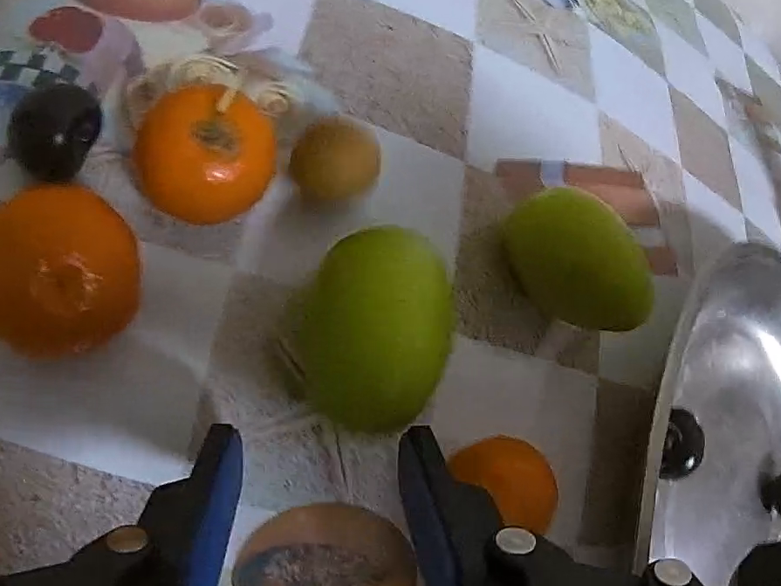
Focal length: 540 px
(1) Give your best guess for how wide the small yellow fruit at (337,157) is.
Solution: Roughly 1.0 inches
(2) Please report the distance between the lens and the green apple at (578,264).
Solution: Roughly 5.7 inches
